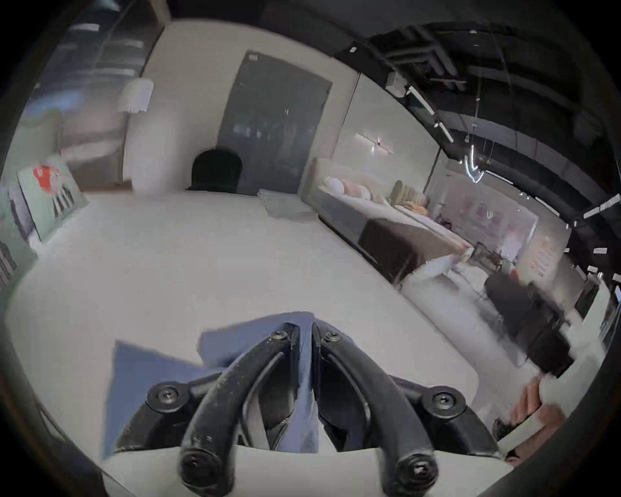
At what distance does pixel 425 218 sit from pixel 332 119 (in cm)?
343.6

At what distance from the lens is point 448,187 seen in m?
5.109

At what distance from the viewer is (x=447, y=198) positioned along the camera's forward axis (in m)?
5.305

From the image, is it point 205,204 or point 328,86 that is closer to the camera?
point 205,204

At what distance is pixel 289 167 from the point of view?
271.8 cm

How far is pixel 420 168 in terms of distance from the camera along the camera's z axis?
163.58 inches

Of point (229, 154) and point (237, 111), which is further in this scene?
point (237, 111)

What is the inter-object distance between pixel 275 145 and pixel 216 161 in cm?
124.9

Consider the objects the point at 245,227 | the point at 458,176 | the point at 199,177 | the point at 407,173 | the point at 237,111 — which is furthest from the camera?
the point at 458,176

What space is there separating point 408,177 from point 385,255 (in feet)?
11.827

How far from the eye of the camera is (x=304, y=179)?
9.670ft

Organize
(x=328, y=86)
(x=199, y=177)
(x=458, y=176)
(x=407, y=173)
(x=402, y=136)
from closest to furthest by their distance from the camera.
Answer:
1. (x=199, y=177)
2. (x=328, y=86)
3. (x=402, y=136)
4. (x=407, y=173)
5. (x=458, y=176)

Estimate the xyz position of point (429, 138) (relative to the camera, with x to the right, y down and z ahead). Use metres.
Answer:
(3.207, -2.995, 3.743)

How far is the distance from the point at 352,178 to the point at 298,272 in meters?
2.914

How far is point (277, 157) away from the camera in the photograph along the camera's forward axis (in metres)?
2.534

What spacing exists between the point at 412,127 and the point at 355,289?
4632 millimetres

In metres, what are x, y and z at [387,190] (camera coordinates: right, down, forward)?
(1.795, -1.360, 3.947)

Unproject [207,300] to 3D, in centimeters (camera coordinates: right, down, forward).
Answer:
(-23.3, 11.8, 36.0)

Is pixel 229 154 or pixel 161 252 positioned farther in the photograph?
pixel 229 154

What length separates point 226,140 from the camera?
6.690ft

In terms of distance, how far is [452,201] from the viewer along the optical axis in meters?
5.187

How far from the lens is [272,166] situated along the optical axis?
2.579 meters

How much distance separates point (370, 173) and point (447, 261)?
7.554 ft
